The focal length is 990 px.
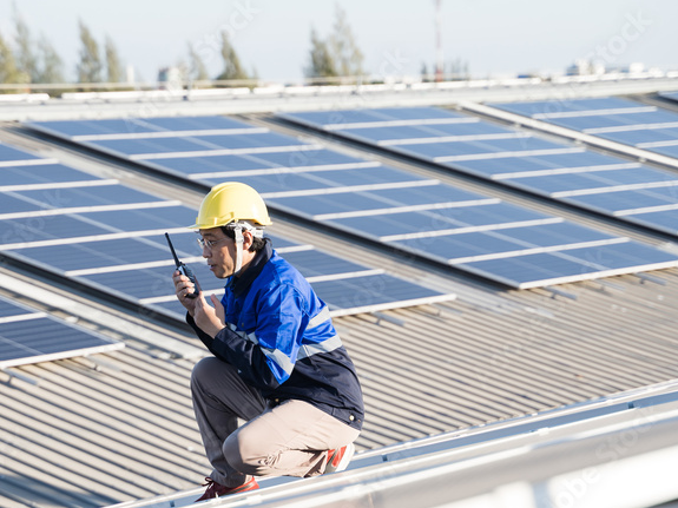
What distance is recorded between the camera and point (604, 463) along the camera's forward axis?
3361 mm

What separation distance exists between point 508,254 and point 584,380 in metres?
4.66

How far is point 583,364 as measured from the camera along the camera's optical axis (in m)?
14.6

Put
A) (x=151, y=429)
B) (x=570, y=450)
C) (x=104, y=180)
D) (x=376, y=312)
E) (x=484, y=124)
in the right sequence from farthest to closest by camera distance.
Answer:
(x=484, y=124) > (x=104, y=180) > (x=376, y=312) > (x=151, y=429) > (x=570, y=450)

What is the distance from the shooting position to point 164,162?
19825 mm

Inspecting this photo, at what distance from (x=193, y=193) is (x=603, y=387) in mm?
8643

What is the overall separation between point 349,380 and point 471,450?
4.75ft

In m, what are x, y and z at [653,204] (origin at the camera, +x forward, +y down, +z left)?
(22.78, -1.08, -6.97)

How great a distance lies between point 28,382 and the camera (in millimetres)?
11781

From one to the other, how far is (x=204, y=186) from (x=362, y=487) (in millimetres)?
15378

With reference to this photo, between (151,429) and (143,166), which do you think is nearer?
(151,429)

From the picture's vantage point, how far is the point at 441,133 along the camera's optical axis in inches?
995

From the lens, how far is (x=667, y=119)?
30621 millimetres

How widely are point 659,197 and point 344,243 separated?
9115mm

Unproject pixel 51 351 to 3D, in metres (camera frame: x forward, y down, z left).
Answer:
(12.35, 1.24, 3.66)

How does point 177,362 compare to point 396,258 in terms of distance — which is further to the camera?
point 396,258

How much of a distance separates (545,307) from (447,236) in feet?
8.80

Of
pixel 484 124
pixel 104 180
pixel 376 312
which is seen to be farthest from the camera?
pixel 484 124

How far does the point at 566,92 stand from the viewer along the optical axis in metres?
32.6

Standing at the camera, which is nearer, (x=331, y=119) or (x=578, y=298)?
(x=578, y=298)

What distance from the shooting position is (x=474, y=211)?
66.7ft

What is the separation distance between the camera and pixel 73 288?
14474 millimetres

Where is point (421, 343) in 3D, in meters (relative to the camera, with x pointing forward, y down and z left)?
(14.58, 1.31, -1.20)
